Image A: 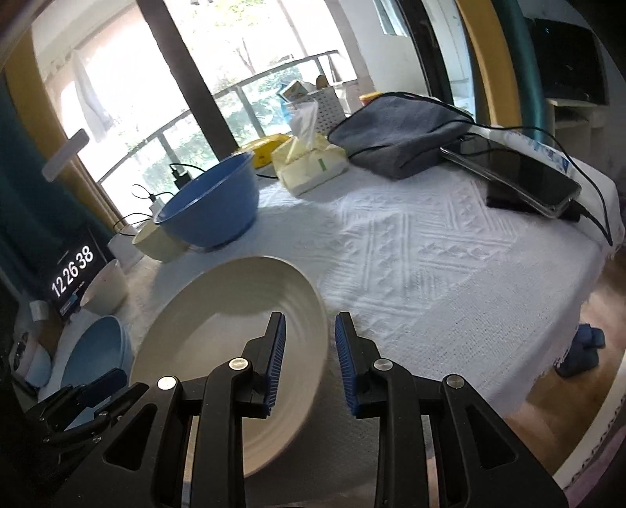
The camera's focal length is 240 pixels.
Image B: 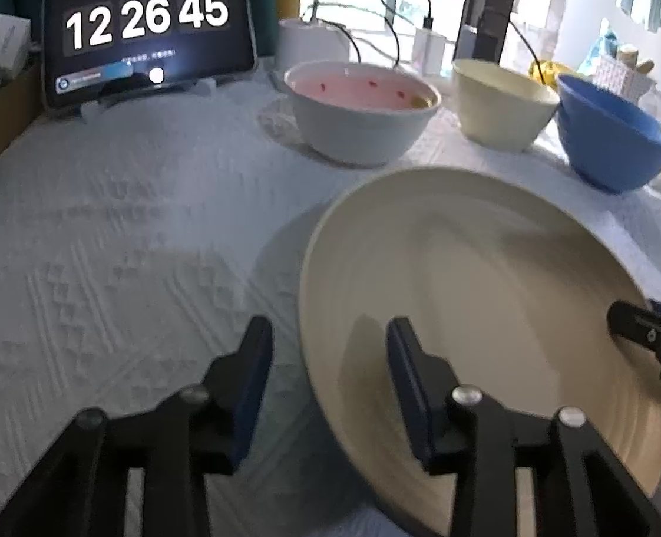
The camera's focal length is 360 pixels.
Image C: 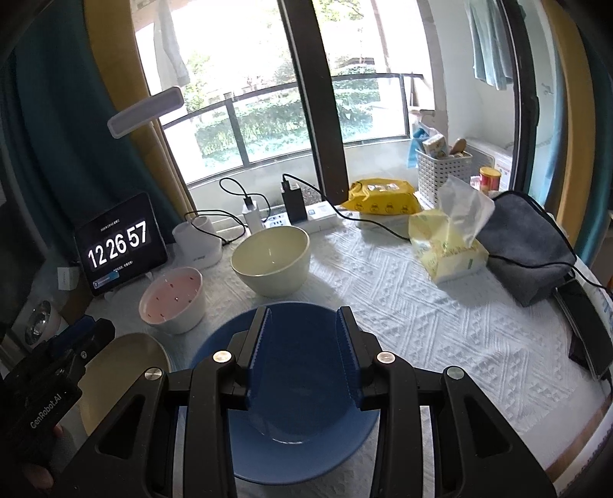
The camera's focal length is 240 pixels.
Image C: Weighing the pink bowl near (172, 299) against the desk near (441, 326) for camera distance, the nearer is the desk.
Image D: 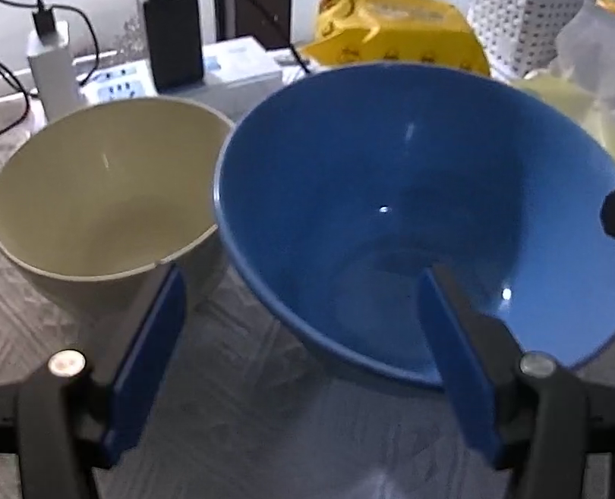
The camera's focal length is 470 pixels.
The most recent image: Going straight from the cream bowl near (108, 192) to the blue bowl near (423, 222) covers 16.7 centimeters.
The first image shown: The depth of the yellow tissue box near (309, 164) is 30.8 centimeters.
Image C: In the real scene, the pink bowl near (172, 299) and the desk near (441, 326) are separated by 41.3 centimeters, point to point.
